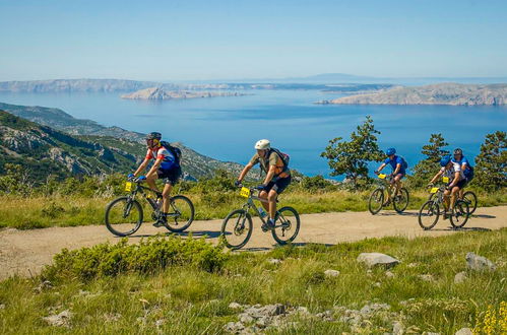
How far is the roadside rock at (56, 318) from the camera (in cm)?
489.5
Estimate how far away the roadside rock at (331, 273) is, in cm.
725.8
